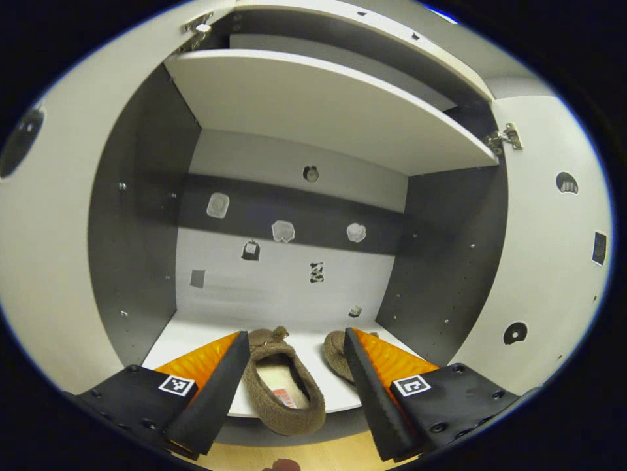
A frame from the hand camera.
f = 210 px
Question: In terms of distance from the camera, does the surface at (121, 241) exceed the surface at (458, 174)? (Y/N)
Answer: N

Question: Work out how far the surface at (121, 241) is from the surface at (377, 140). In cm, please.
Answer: 40.6

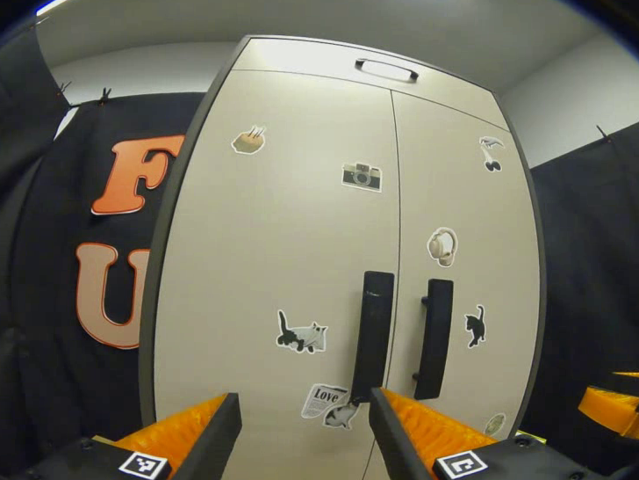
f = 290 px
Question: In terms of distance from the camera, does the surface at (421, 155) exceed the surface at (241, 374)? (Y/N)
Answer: Y

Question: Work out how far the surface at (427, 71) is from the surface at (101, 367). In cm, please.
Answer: 115.8

